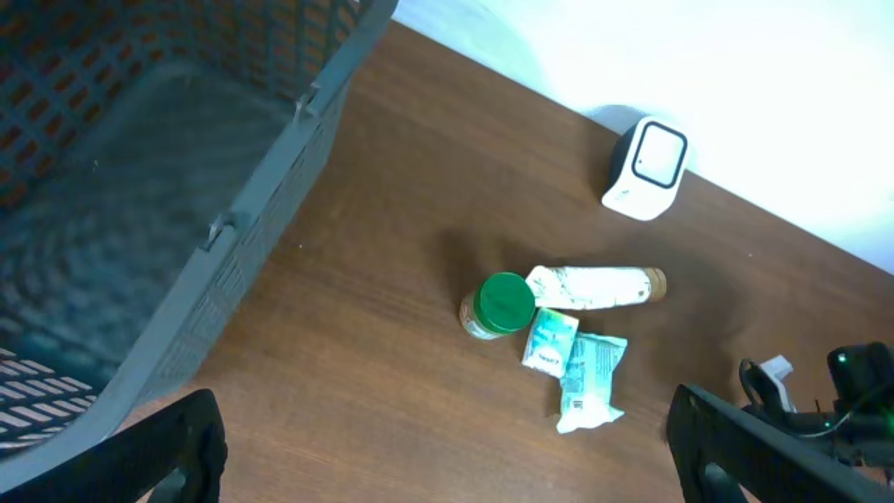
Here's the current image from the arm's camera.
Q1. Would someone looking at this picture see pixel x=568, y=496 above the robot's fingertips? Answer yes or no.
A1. No

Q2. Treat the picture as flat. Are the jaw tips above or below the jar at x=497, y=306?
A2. Below

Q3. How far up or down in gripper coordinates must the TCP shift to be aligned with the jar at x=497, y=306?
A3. 20.2 cm down

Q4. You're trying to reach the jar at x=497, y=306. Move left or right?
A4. Right

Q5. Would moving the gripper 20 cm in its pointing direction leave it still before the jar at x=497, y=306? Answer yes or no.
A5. Yes

